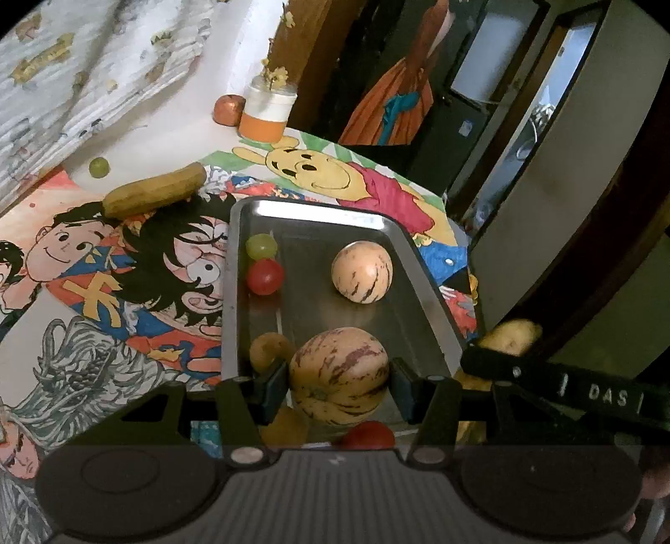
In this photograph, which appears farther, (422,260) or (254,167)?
(254,167)

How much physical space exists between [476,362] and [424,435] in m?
0.10

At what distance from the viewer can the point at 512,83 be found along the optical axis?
164.8 cm

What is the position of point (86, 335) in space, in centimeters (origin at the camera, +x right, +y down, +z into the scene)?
(-17.0, 3.1, 15.7)

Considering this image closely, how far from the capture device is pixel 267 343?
7.50 inches

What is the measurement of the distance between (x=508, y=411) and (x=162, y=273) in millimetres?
248

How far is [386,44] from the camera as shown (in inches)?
25.57

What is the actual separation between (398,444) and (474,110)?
194.3cm

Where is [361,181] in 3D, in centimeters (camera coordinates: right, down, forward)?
(3.8, -17.7, 48.7)

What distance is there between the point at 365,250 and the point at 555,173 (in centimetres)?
131.7

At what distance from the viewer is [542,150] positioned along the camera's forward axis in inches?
46.44

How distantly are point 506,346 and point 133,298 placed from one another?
0.26 metres

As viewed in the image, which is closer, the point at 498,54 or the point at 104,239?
the point at 104,239

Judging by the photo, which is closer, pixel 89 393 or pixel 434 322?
pixel 89 393

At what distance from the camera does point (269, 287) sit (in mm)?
240

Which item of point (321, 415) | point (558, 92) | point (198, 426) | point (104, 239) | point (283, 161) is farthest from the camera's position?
point (558, 92)

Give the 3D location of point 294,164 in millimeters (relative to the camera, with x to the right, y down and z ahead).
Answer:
(-68, -197, 455)

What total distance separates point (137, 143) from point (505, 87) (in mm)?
2418

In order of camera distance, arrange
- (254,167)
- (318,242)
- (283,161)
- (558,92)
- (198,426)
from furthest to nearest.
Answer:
1. (558,92)
2. (283,161)
3. (254,167)
4. (318,242)
5. (198,426)

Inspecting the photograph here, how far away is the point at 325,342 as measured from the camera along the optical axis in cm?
13.3

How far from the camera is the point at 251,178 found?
14.06 inches

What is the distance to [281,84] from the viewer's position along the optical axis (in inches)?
13.93

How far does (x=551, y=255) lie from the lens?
0.96m
